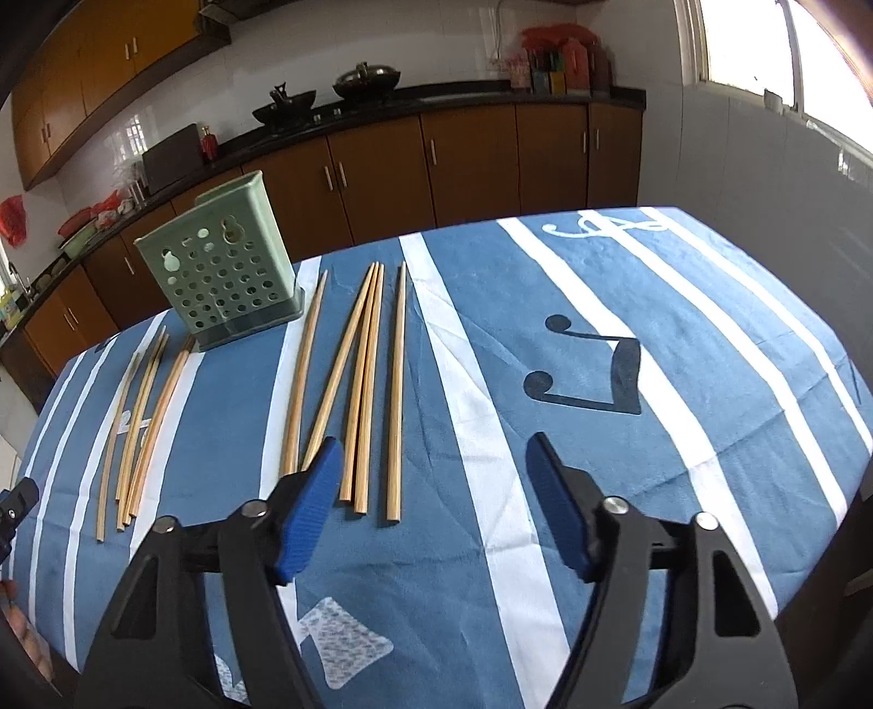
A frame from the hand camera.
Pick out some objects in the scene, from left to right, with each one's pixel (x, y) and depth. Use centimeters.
wooden cabinet: [183, 203], 106.2 cm
green plastic utensil holder: [223, 264], 25.5 cm
wooden chopstick: [289, 460], 19.5 cm
wooden cabinet: [301, 182], 119.2 cm
wooden chopstick: [317, 434], 20.9 cm
wooden chopstick: [352, 423], 21.2 cm
wooden chopstick: [363, 450], 19.6 cm
wooden cabinet: [381, 168], 123.8 cm
wooden chopstick: [393, 506], 16.8 cm
wooden cabinet: [473, 162], 129.4 cm
wooden cabinet: [552, 140], 126.1 cm
wooden cabinet: [615, 132], 124.0 cm

